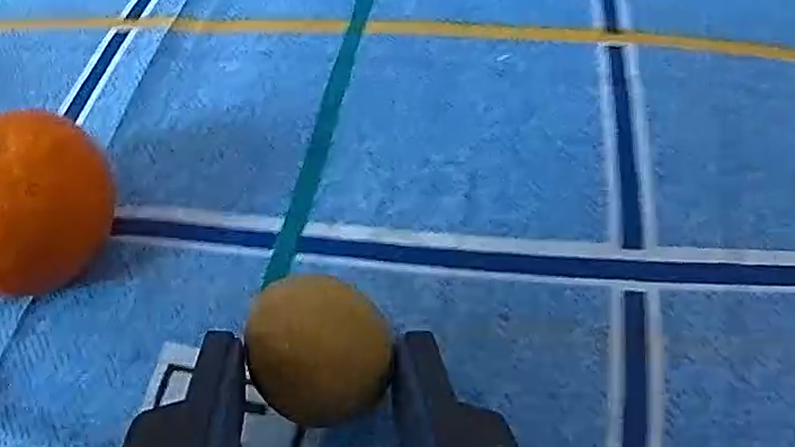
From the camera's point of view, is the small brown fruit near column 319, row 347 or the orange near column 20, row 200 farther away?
The orange.

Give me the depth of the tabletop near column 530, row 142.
6.6 in.

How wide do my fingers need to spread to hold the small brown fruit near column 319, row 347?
1.0 in.

